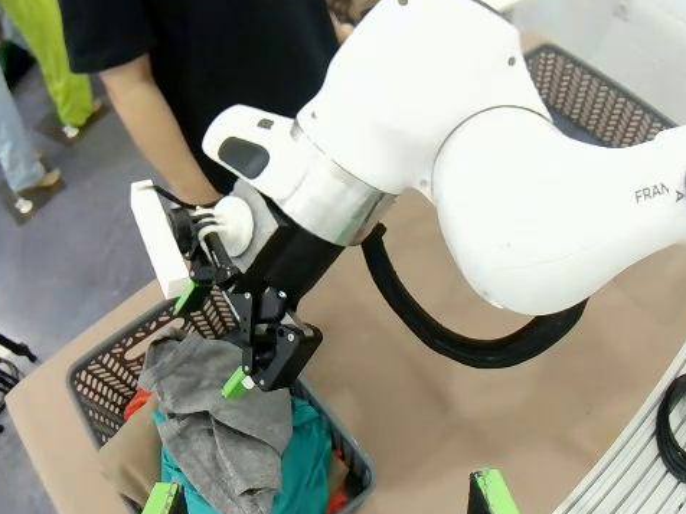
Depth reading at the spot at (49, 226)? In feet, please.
Approx. 6.4 ft
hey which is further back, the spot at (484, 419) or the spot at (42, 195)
The spot at (42, 195)
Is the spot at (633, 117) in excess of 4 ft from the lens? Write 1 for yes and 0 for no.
0
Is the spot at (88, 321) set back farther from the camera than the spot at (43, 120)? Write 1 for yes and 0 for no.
0
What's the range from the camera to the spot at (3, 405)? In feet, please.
Approx. 5.0 ft
